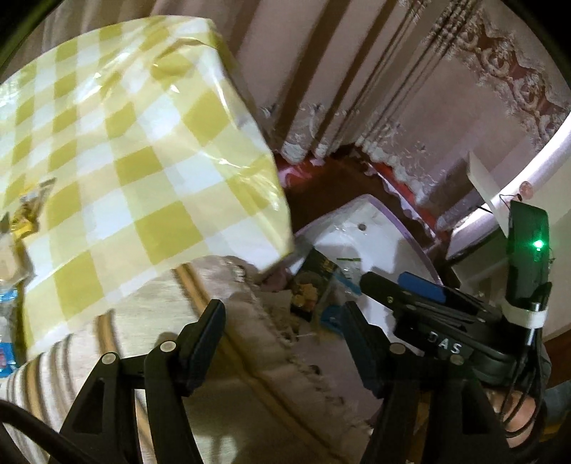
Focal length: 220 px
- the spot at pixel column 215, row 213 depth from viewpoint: 9 inches
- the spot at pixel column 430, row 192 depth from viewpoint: 49 inches
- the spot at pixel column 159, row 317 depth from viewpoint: 4 inches
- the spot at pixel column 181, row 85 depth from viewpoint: 8 inches
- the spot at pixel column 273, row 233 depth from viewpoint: 9 inches
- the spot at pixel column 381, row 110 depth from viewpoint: 45 inches
